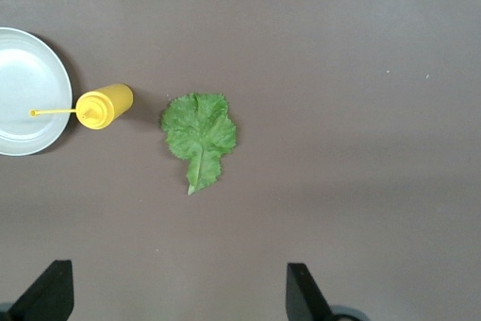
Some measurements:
which is tinier in reality, the cream-white plate at column 4, row 73 or the leaf?
The leaf
The leaf is where the cream-white plate at column 4, row 73 has to end up. Which way does it move, left or right?
Right
Should the cream-white plate at column 4, row 73 go down or up in the frame in order to reach the leaf?
Down
